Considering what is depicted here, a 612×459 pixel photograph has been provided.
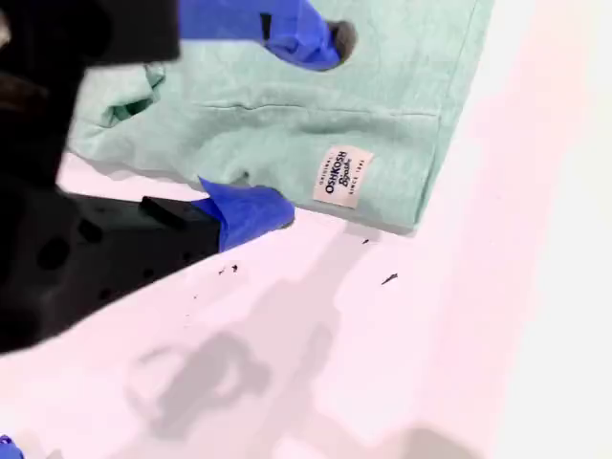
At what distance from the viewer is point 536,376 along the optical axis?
12.3cm

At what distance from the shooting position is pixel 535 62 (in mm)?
142

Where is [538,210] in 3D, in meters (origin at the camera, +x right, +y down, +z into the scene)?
(0.067, -0.004, 0.133)

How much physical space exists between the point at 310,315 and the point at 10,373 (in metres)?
0.154

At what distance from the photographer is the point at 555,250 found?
0.129 meters

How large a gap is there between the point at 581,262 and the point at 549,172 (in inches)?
1.28

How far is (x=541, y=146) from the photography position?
13.7 cm

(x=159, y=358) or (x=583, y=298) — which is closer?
(x=583, y=298)

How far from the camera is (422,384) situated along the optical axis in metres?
0.134

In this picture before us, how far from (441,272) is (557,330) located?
1.47 inches

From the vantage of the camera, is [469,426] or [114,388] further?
[114,388]

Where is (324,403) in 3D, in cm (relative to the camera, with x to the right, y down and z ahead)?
(-0.1, 6.9, 14.3)

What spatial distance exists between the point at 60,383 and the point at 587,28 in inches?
10.03

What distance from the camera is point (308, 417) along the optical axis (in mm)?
144

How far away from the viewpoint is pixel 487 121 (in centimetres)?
14.4

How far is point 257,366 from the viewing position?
15.4 cm
